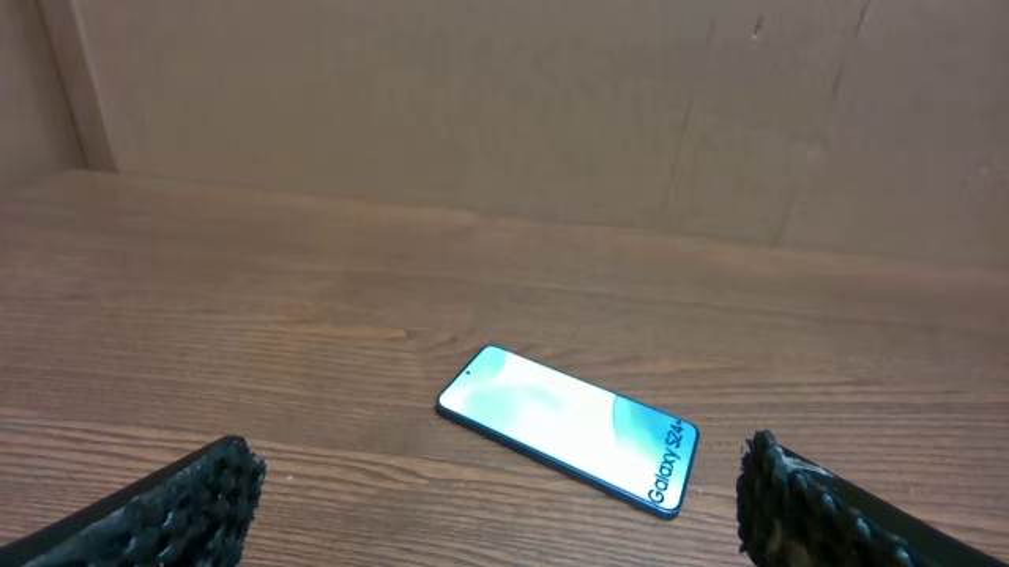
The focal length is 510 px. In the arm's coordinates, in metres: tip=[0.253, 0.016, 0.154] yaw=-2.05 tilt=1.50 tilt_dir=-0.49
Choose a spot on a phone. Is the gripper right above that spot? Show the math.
Phone: at (621, 446)
Going straight down, the gripper lands: below the picture
Offset right in the picture ≈ 0.089 m
Offset up in the picture ≈ 0.154 m
Picture right, in the arm's axes = (cos(yaw), sin(yaw)) = (cos(-2.05), sin(-2.05)) = (-0.461, -0.887)
Picture up, in the arm's axes = (-sin(yaw), cos(yaw)) = (0.887, -0.461)
Move = offset right × picture right + offset up × picture up = 0.089 × (-0.461, -0.887) + 0.154 × (0.887, -0.461) = (0.096, -0.150) m
Target = tip + move = (0.253, 0.016) + (0.096, -0.150) = (0.349, -0.134) m
Distance to move = √(0.096² + (-0.150)²) = 0.178 m
Lined up (within 0.02 m)? 0.178 ≥ 0.02, so no
